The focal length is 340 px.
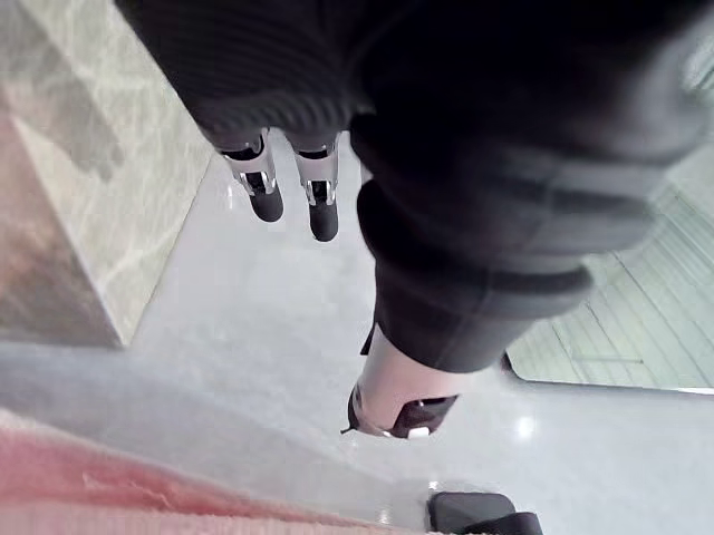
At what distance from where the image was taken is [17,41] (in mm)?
102

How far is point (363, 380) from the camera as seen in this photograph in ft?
0.356

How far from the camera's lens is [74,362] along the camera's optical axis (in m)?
0.196

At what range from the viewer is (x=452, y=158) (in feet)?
0.177

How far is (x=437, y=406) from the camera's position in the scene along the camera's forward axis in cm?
10.2

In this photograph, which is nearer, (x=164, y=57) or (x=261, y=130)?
(x=164, y=57)

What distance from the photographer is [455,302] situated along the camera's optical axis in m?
0.067

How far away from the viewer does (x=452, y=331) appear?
7.2cm

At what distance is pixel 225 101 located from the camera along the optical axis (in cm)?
8.1

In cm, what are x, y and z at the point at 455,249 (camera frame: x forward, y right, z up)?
(6.2, 1.7, 0.5)

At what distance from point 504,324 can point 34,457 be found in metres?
0.233

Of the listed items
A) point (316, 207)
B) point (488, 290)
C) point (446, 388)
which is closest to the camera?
point (488, 290)

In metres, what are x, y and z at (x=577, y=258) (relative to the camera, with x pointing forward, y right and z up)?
(0.062, 0.039, 0.004)

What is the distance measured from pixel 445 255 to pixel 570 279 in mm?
24

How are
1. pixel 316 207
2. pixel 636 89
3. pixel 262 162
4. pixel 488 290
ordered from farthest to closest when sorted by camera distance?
pixel 316 207 → pixel 262 162 → pixel 488 290 → pixel 636 89

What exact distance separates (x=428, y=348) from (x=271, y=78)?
0.070 m

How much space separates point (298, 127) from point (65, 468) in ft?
0.679

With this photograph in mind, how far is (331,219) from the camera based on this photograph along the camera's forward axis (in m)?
0.189

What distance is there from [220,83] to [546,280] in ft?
0.263

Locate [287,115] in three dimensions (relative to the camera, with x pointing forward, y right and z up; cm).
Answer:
(8.5, -2.0, 4.2)

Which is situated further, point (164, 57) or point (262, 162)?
point (262, 162)

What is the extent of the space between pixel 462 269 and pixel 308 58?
0.051m

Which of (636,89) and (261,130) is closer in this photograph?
(636,89)
